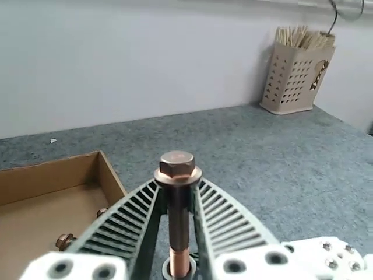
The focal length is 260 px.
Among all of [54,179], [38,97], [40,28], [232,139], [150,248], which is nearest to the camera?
[150,248]

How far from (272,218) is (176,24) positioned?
1.208 feet

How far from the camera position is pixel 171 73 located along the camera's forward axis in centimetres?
53.2

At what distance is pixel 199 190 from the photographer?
0.359 ft

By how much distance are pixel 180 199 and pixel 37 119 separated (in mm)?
424

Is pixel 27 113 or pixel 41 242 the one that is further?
pixel 27 113

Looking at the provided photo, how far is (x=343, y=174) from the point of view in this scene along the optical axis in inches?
18.75

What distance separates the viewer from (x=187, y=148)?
0.483 meters

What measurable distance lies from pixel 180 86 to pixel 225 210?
0.486 metres

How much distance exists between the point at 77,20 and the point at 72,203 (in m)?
0.272

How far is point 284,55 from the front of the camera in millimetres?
597

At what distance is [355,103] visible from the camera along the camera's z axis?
0.928 meters

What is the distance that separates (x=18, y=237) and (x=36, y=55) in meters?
0.264

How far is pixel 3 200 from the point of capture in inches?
12.57

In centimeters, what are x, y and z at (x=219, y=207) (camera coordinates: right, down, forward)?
(1.2, 2.5, 9.7)

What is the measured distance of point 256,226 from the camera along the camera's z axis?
0.087m

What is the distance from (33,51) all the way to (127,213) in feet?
1.304

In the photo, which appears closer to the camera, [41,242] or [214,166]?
[41,242]

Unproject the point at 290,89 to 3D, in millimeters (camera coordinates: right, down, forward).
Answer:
(248, -123, 629)

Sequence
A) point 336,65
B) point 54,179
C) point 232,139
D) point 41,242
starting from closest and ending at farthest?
point 41,242 → point 54,179 → point 232,139 → point 336,65

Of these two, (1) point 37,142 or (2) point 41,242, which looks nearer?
(2) point 41,242

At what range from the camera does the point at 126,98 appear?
1.685 ft

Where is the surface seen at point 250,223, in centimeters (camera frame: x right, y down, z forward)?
(2.1, 2.8, 8.8)
